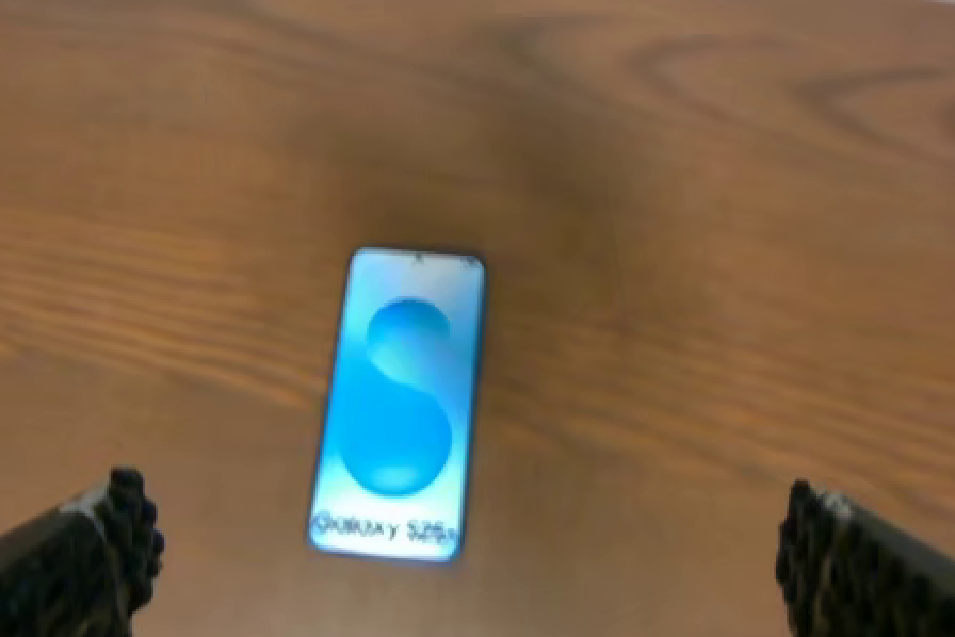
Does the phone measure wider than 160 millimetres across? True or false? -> false
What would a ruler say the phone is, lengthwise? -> 156 millimetres
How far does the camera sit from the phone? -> 332 millimetres
